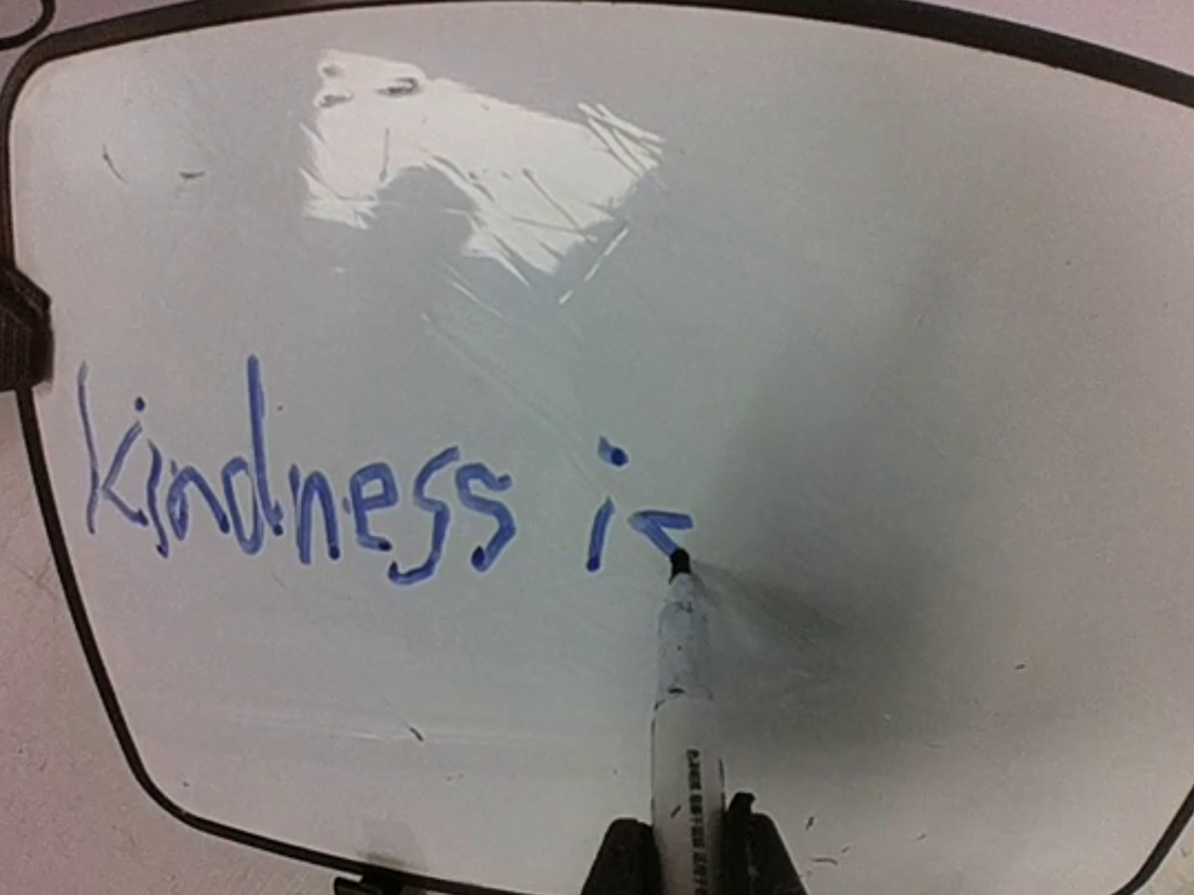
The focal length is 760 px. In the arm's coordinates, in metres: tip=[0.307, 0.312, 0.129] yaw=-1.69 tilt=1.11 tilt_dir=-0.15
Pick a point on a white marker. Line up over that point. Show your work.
White marker: pixel (690, 803)
Spot straight below the gripper: (702, 851)
Error right in the picture: about -0.003 m
Error up in the picture: about 0.005 m
Picture right, in the arm's axes = (cos(yaw), sin(yaw)) = (cos(-1.69), sin(-1.69)) = (-0.119, -0.993)
Picture up, in the arm's axes = (-sin(yaw), cos(yaw)) = (0.993, -0.119)
Move = error right * picture right + error up * picture up = -0.003 * (-0.119, -0.993) + 0.005 * (0.993, -0.119) = (0.005, 0.002) m
Target = tip + move = (0.307, 0.312) + (0.005, 0.002) = (0.312, 0.314) m
Length of the move = sqrt(0.005^2 + 0.002^2) = 0.005 m
Lined up to begin with (within 0.02 m)? 0.005 < 0.02, so yes
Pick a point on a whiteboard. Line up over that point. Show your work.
Whiteboard: pixel (464, 304)
Spot straight below the gripper: (702, 851)
Error right in the picture: about -0.038 m
Error up in the picture: about 0.074 m
Picture right, in the arm's axes = (cos(yaw), sin(yaw)) = (cos(-1.69), sin(-1.69)) = (-0.119, -0.993)
Picture up, in the arm's axes = (-sin(yaw), cos(yaw)) = (0.993, -0.119)
Move = error right * picture right + error up * picture up = -0.038 * (-0.119, -0.993) + 0.074 * (0.993, -0.119) = (0.078, 0.029) m
Target = tip + move = (0.307, 0.312) + (0.078, 0.029) = (0.385, 0.341) m
Length of the move = sqrt(0.078^2 + 0.029^2) = 0.083 m
Lined up to begin with (within 0.02 m)? 0.083 >= 0.02, so no
